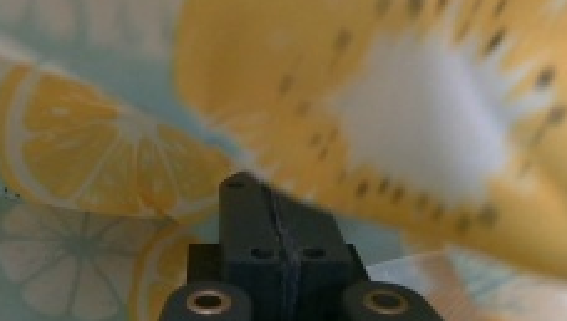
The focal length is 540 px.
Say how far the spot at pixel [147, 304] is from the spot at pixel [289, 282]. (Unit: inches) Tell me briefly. Best guess: 2.9 inches.
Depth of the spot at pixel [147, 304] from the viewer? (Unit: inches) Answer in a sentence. The depth is 5.6 inches.
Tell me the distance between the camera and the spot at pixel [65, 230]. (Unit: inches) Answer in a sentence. The depth is 5.7 inches.
